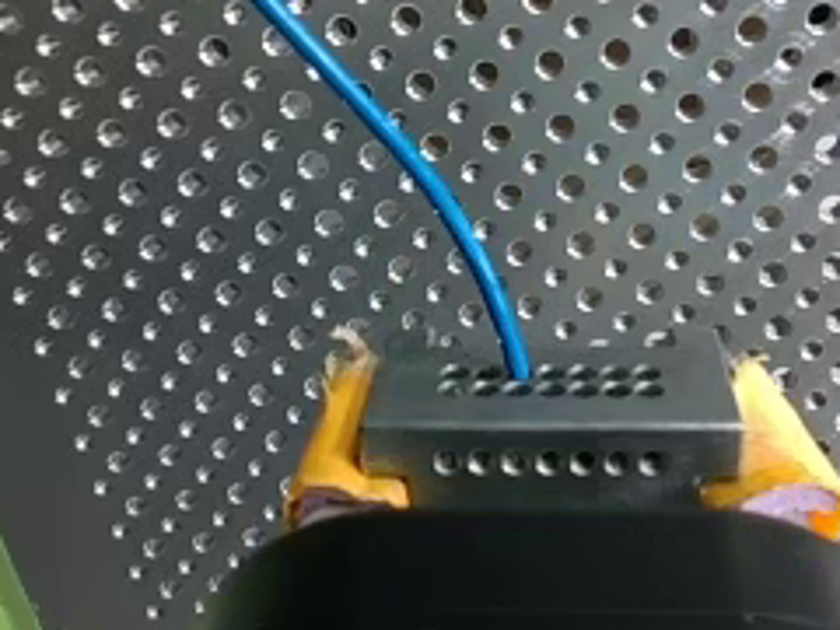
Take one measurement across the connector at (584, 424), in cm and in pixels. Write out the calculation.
True size: about 4.3 cm
Edge pixels: (362, 438), (736, 415)
Apparent size = sqrt((736 - 362)^2 + (438 - 415)^2) = 375 px
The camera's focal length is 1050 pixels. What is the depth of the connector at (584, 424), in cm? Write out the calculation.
Depth = focal length * true size / apparent size = 1050 * 4.3 / 375 = 12.0 cm
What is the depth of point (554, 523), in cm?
9.2
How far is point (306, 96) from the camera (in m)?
0.33
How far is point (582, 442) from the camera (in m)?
0.12
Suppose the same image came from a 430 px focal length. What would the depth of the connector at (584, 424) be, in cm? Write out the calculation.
Depth = focal length * true size / apparent size = 430 * 4.3 / 375 = 4.9 cm
